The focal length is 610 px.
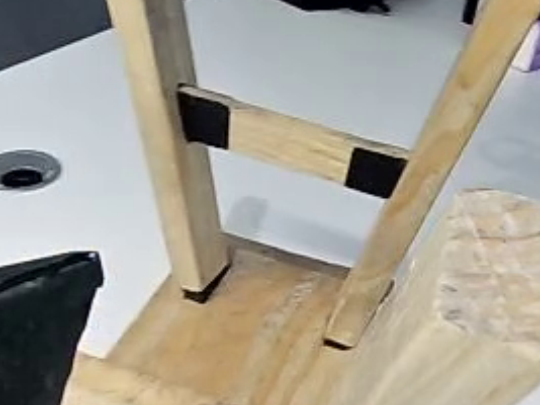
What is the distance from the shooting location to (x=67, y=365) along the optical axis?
96 millimetres

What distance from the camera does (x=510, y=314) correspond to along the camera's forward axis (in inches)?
4.01

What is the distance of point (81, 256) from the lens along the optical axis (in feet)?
0.342

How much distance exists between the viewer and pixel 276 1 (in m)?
0.867

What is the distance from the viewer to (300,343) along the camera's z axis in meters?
0.327

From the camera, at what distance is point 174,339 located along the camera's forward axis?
0.331 m

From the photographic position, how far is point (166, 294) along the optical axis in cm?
36.0

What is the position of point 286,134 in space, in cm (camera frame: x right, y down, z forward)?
(0.7, -2.8, 26.0)

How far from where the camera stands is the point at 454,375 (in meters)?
0.106

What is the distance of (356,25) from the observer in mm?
830
